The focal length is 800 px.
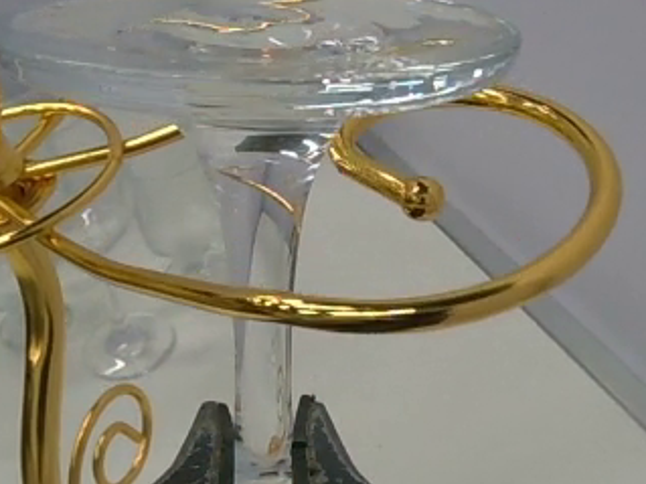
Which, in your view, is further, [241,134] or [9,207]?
[9,207]

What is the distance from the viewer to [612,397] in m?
0.50

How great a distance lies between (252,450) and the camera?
0.11 metres

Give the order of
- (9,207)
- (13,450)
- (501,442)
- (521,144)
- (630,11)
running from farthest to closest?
1. (521,144)
2. (13,450)
3. (501,442)
4. (630,11)
5. (9,207)

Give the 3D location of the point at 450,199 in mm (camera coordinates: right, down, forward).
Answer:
(109, -36, 693)

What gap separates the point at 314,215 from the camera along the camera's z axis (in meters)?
0.68

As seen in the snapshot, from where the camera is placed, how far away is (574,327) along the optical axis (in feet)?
1.82

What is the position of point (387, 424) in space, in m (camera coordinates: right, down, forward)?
(0.041, 0.116, 0.499)

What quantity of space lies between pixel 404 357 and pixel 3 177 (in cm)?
40.6

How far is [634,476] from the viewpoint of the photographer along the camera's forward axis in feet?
1.47

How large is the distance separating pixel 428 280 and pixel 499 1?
0.657 ft

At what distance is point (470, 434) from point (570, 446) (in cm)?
5.8

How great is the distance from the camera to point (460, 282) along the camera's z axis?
0.59 meters

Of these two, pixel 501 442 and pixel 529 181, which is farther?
pixel 529 181

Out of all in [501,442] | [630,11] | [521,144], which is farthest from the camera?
[521,144]

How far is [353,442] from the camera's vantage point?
491 millimetres

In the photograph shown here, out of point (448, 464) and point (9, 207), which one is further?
point (448, 464)

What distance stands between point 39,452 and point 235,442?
9.7cm

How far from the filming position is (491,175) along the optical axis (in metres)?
0.63

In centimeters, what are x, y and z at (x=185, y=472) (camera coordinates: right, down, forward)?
(-1.8, 3.1, 10.3)

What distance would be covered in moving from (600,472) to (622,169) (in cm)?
18.0

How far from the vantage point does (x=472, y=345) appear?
21.46 inches

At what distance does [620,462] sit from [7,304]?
0.47 meters
